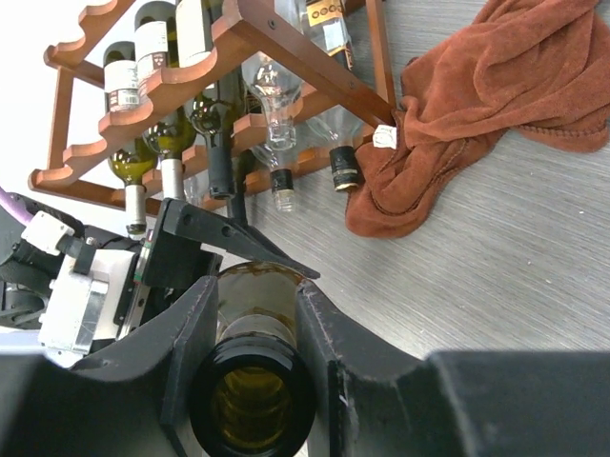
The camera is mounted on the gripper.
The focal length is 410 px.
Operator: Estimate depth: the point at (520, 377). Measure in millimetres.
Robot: The depth is 34 mm.
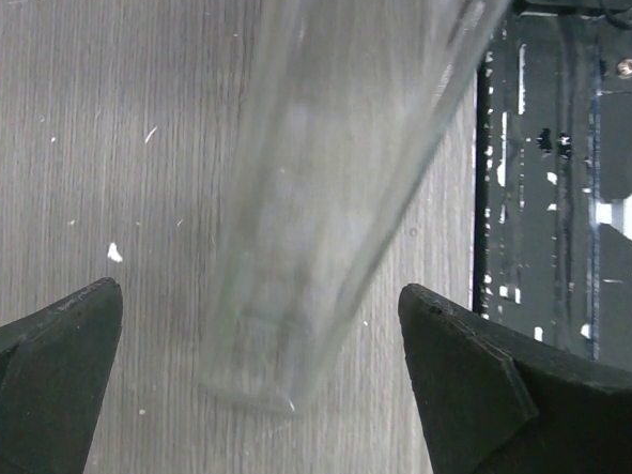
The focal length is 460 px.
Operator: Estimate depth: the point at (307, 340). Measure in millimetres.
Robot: The depth is 244 mm.
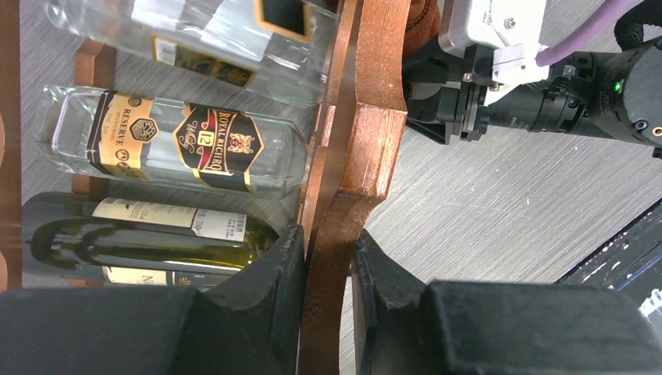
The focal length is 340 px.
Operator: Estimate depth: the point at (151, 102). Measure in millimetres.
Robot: The depth is 270 mm.
